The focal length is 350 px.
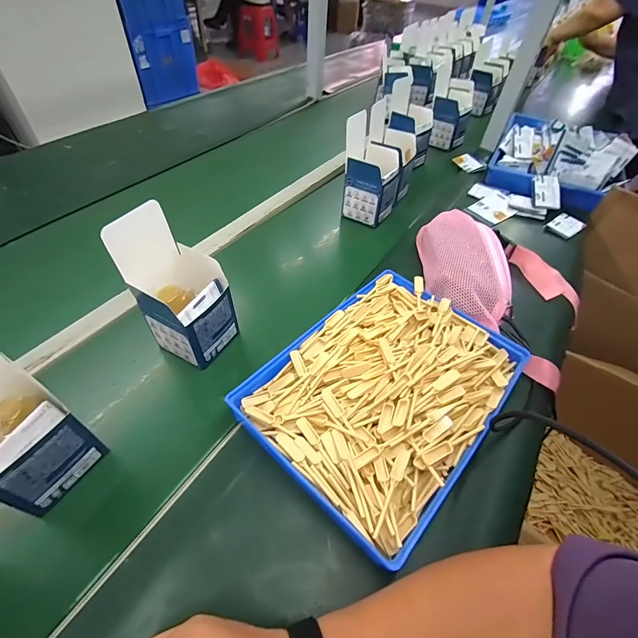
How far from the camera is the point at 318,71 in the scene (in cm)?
110.3

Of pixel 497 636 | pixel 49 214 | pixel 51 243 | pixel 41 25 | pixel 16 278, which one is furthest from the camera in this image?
pixel 41 25

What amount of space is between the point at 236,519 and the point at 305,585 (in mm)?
87

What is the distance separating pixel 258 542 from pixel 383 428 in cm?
16.5

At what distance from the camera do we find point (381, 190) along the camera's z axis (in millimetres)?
656

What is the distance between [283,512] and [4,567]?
263 mm

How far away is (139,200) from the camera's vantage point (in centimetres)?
102.0

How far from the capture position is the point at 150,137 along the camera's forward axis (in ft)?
3.182

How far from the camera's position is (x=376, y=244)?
2.430 feet

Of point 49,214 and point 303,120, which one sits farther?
point 303,120

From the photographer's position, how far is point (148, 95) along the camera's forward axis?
2.058 meters

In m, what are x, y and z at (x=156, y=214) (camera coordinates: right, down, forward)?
(-0.190, -0.123, 0.408)

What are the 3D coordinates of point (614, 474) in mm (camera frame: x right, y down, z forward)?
(696, 367, 822)

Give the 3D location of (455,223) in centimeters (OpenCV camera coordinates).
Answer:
(24.2, -17.0, 61.8)

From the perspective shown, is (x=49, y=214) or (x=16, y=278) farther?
(x=49, y=214)

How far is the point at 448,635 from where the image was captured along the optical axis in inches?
9.83

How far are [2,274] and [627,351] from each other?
4.312 ft

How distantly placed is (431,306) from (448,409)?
16.5cm

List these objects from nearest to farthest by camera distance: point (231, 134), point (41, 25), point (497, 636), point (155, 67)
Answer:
point (497, 636)
point (231, 134)
point (41, 25)
point (155, 67)

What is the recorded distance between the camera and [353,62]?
152.6 centimetres

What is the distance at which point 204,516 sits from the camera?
0.344 metres

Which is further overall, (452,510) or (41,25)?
(41,25)

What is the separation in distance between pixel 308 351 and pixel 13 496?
314mm
